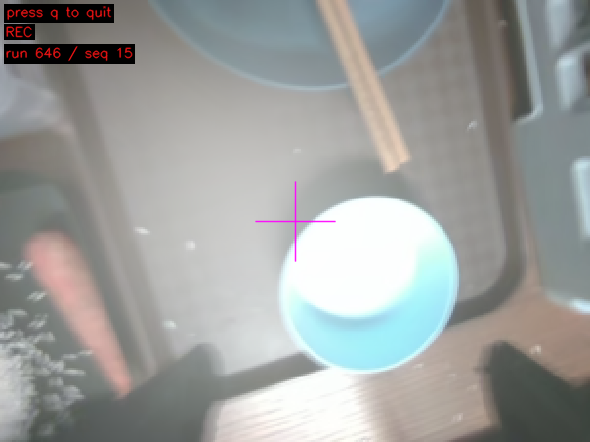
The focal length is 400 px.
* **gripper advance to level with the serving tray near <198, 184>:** 188 millimeters
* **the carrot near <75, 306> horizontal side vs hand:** Left
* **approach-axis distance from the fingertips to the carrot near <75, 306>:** 127 millimeters
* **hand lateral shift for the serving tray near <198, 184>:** Left 103 millimeters
